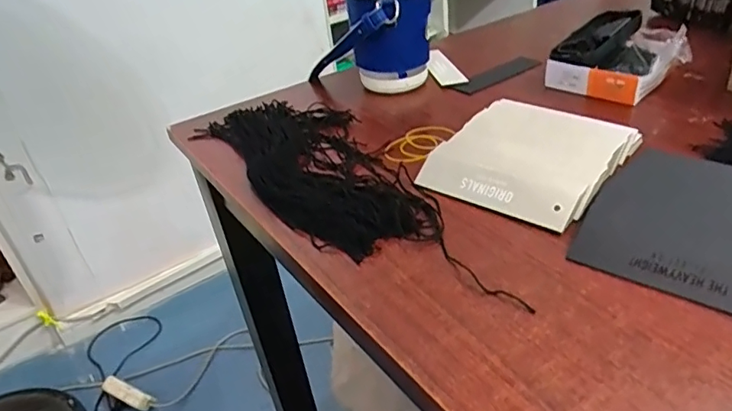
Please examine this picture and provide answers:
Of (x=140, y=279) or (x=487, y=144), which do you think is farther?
(x=140, y=279)

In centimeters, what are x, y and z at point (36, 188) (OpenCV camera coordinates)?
(-70.8, -3.7, 114.3)

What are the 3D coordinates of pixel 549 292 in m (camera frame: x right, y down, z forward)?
(0.112, 0.053, 0.323)

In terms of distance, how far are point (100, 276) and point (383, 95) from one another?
1026mm

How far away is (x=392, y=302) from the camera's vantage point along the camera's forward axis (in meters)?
0.33

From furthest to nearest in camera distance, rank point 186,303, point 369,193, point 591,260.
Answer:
1. point 186,303
2. point 369,193
3. point 591,260

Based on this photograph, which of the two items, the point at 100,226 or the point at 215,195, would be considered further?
the point at 100,226

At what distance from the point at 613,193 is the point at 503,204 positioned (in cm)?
8.0

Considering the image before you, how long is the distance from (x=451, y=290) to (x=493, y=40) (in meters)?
0.55

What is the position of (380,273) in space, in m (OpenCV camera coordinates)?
(0.009, 0.045, 0.357)

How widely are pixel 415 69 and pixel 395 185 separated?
0.23 metres

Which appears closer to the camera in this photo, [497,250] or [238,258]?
[497,250]

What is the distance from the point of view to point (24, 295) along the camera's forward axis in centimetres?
132.1

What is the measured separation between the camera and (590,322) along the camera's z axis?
302mm

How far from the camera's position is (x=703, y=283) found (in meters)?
0.31

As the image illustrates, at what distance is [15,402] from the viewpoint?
118.2 centimetres

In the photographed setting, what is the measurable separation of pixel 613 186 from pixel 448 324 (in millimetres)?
184

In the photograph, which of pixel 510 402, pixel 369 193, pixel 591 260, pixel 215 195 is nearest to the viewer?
pixel 510 402

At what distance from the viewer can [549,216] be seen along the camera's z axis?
1.222ft

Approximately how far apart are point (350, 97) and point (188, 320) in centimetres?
94.7

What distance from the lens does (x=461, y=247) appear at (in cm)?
36.8

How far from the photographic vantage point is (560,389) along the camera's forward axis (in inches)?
10.47

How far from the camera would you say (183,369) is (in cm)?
125.1
